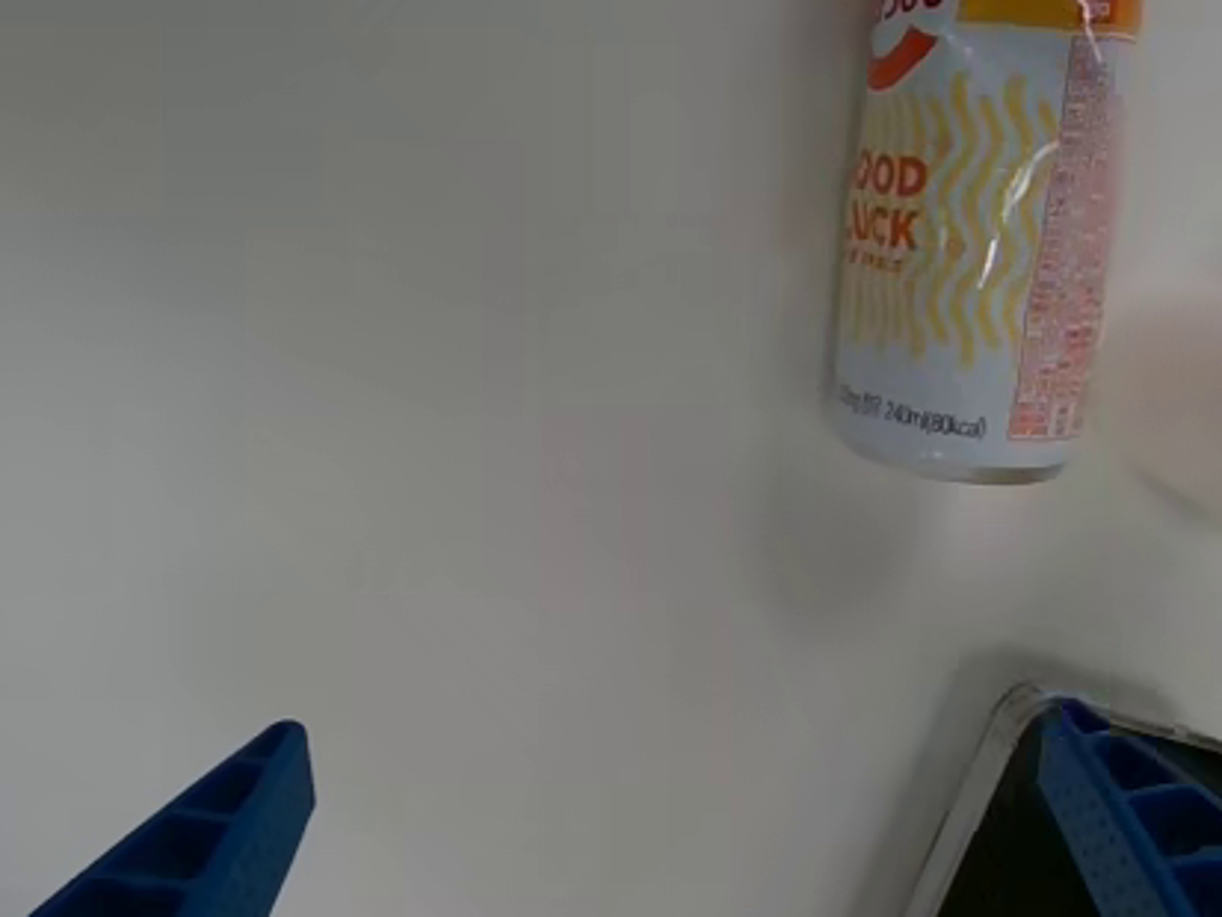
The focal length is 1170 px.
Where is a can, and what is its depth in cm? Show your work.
Pixel: (998, 125)
Opposite edges: (859, 93), (1116, 134)
Size in the image = sqrt((1116 - 859)^2 + (134 - 93)^2) = 260 px
Physical size ≈ 5.0 cm
Depth = focal length * physical size / size in the image = 1170 * 5.0 / 260 = 22.5 cm
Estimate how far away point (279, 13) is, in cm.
20.9
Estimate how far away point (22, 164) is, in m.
0.201
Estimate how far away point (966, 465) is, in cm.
22.7
